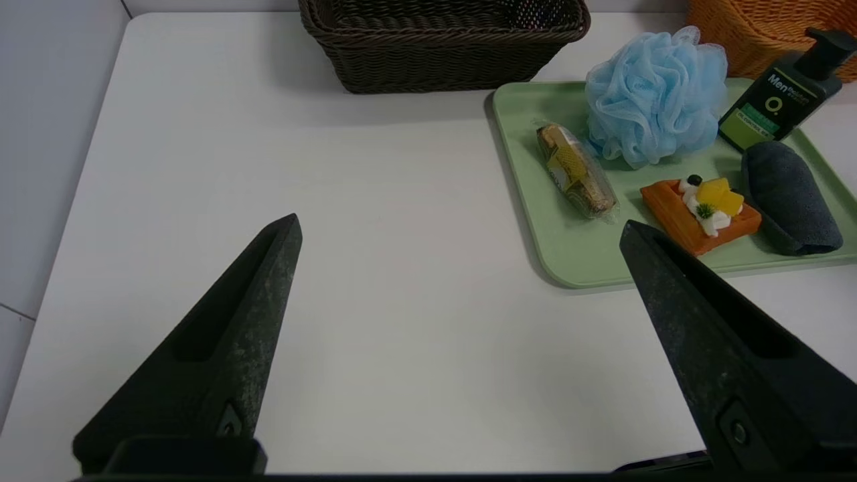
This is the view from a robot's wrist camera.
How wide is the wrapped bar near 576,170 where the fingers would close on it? 43 mm
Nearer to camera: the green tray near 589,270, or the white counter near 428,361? The white counter
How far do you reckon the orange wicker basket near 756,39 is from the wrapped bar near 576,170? 286 mm
